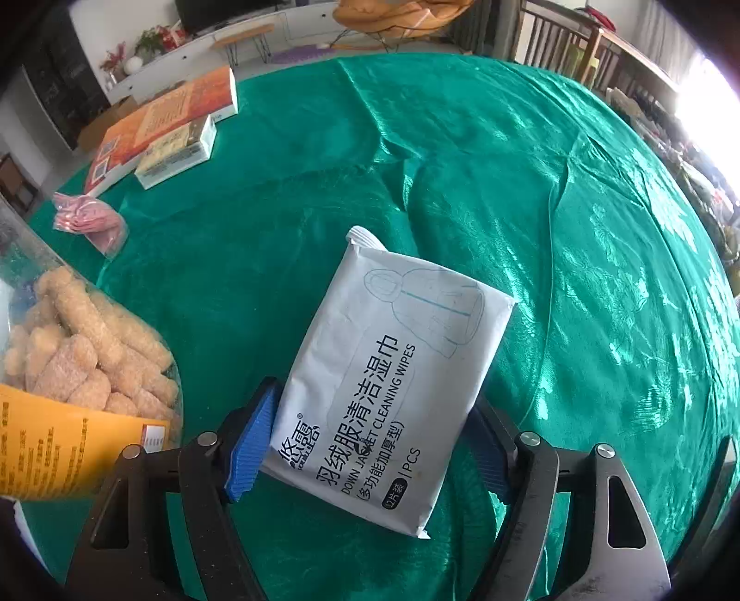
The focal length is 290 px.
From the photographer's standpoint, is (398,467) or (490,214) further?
(490,214)

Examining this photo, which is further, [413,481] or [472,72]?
[472,72]

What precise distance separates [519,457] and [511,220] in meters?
0.136

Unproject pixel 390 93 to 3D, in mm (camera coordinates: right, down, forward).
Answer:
(23, -203, 215)

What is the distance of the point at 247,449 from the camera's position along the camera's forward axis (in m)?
0.074

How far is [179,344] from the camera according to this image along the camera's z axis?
5.15 inches

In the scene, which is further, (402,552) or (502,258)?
(502,258)

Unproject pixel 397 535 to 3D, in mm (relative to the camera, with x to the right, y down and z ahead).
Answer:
(13, 98, 94)

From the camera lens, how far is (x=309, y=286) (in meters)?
0.140

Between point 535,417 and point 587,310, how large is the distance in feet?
0.236

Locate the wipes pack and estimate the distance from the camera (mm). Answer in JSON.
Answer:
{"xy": [389, 384], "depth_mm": 99}

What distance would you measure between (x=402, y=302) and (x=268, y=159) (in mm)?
157

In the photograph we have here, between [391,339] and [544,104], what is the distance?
0.338 metres

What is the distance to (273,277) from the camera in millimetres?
143

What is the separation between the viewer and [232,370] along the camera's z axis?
0.410 ft

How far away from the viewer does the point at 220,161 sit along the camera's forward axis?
0.188 metres

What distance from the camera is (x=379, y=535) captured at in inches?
3.72

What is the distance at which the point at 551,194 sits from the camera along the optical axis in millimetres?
161
